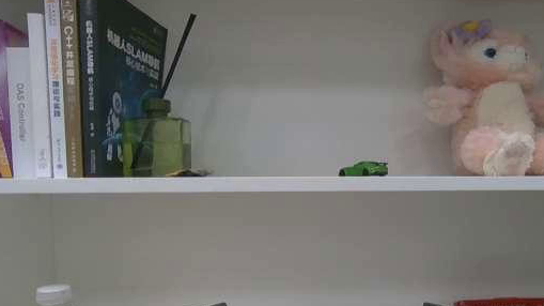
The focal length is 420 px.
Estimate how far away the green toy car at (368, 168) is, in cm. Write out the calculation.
Physical size ≈ 7.4 cm
Edges: (341, 168), (387, 168)
Size in the image = 387 − 341 = 46 px
Depth = focal length × physical size / size in the image = 420 × 7.4 / 46 = 67.6 cm
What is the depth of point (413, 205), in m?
0.787
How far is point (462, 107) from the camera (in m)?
0.674
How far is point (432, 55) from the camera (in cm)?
72.9
